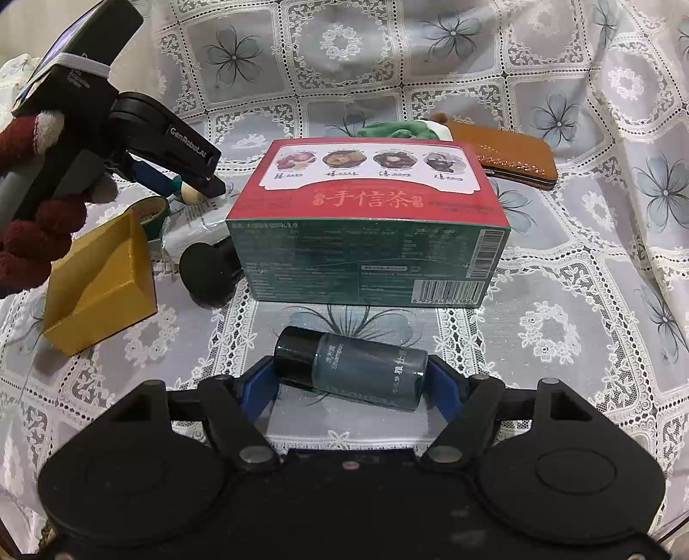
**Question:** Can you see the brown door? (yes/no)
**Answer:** no

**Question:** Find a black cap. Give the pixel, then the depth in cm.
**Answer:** (296,357), 13 centimetres

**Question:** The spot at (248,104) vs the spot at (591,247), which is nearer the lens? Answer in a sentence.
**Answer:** The spot at (591,247) is closer.

